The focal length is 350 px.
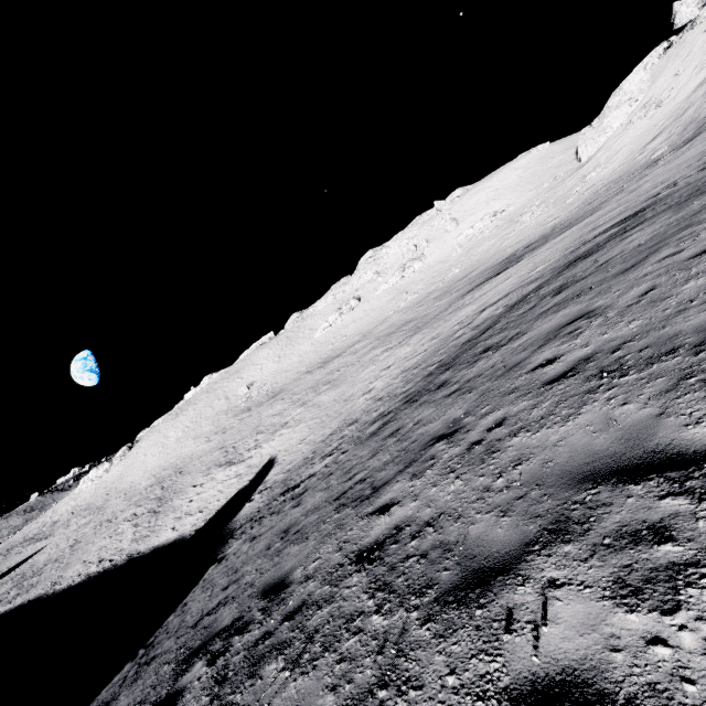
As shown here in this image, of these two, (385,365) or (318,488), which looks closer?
(318,488)

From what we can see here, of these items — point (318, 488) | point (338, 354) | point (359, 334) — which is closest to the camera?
point (318, 488)

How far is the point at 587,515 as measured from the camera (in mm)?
2959

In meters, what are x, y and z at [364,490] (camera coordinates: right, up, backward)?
(0.26, -3.05, -7.83)

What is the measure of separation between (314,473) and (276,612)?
36.4 feet

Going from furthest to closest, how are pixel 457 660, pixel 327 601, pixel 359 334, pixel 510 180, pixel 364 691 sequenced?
1. pixel 510 180
2. pixel 359 334
3. pixel 327 601
4. pixel 364 691
5. pixel 457 660

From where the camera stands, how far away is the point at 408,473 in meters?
6.61

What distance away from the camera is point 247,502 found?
83.2 feet

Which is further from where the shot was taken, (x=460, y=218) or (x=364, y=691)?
(x=460, y=218)

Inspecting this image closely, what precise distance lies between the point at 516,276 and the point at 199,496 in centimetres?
3421

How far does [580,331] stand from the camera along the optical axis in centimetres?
716

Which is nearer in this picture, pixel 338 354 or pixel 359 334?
pixel 338 354

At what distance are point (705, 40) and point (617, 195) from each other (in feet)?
103

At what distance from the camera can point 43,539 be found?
56062mm

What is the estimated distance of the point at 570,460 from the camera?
12.5ft

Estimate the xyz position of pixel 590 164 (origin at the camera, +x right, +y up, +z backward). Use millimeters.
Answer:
(32956, 26075, -48938)

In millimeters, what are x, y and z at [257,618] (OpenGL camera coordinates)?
(-1518, -4222, -5617)

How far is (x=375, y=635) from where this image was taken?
3379mm

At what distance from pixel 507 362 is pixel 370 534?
549 cm

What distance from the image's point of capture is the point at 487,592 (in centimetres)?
293

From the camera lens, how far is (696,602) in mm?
2008

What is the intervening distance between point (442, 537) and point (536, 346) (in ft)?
18.6

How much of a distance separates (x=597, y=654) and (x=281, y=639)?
3867 mm
